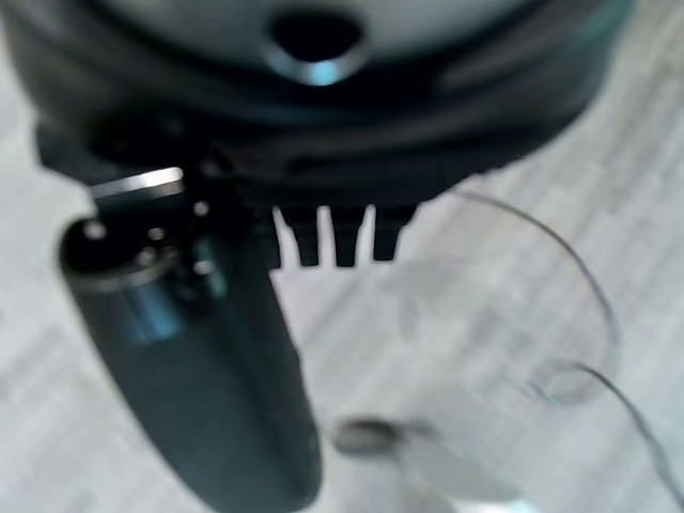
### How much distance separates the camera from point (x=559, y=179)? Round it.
Approx. 28 inches

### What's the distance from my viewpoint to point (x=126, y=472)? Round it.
Approx. 21 inches

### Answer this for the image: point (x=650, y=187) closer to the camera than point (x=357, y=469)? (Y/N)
N

